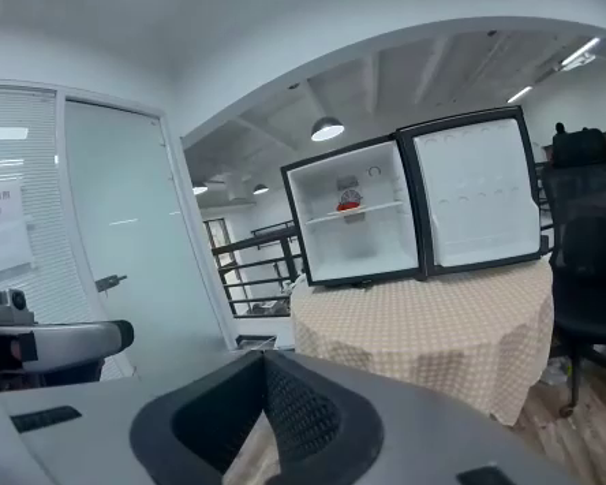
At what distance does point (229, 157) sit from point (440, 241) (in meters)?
4.657

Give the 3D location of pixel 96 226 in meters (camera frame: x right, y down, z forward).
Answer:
(-1.267, -0.120, 0.891)

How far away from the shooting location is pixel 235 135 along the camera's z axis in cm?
388.0

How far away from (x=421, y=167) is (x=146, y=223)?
165.7cm

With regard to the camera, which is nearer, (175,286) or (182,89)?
(175,286)

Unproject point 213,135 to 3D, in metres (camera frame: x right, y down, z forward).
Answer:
(-1.685, -2.130, 3.552)

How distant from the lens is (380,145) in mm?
635

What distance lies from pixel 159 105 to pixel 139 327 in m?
1.950

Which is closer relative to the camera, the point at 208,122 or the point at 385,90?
the point at 208,122

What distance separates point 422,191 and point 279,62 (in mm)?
1553

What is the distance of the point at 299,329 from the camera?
0.657 meters

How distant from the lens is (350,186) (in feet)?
2.876

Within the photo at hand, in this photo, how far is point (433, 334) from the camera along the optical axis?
413 millimetres

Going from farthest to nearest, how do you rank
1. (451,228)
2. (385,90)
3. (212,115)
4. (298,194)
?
(385,90) → (212,115) → (298,194) → (451,228)

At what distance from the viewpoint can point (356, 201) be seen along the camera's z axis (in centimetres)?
87.7

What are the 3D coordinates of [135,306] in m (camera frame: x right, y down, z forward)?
(-1.098, 0.429, 1.052)

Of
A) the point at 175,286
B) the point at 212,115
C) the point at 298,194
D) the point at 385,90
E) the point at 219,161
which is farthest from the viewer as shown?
the point at 219,161

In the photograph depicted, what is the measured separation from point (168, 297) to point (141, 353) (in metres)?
0.460

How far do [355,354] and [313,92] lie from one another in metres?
4.098

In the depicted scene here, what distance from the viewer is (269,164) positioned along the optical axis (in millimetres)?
5086

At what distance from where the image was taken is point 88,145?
2.825 ft

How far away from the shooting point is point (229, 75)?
146.5 centimetres

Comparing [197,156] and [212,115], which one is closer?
[212,115]
